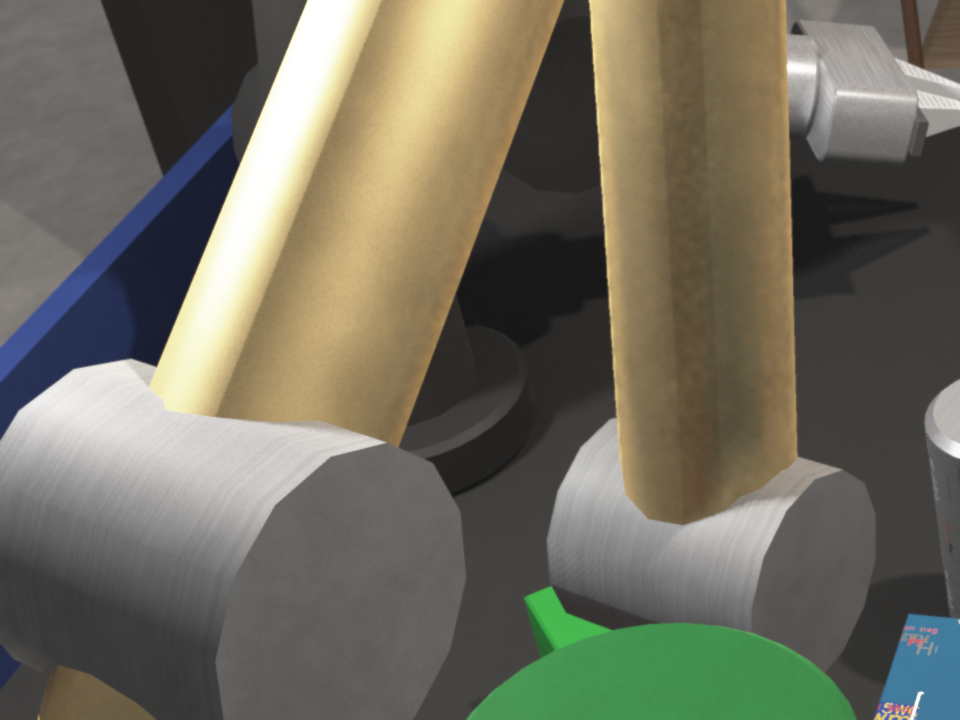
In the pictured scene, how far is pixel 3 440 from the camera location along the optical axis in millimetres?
532

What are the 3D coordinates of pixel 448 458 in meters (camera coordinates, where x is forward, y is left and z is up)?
(1.133, 0.017, -0.053)

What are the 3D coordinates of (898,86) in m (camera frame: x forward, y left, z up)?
(1.125, -0.222, 0.145)

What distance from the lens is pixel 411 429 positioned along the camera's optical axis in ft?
3.764

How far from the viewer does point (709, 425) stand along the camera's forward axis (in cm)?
74.8

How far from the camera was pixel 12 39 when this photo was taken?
3578mm

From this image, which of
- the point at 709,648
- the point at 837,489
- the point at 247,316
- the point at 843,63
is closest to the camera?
the point at 709,648

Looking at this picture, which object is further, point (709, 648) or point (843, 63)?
point (843, 63)

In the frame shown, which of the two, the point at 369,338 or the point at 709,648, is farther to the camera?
the point at 369,338

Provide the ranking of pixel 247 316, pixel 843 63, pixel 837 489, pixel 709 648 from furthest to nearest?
1. pixel 843 63
2. pixel 837 489
3. pixel 247 316
4. pixel 709 648

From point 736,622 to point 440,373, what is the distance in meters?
0.414

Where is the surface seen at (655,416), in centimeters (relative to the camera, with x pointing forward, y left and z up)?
(75.4, -6.2, -2.0)

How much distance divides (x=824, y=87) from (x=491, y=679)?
0.367 m

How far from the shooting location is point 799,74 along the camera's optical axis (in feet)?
3.746

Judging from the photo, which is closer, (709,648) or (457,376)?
(709,648)

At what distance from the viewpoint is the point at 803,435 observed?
1.124 metres

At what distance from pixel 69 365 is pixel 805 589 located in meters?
0.501

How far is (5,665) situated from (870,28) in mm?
591

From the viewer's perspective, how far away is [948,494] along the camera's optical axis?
916 mm

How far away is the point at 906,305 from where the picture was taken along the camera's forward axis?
119.9 cm

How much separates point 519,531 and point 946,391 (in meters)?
0.270

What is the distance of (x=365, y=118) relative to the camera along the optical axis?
53.7 cm

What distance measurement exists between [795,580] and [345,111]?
30.7 centimetres
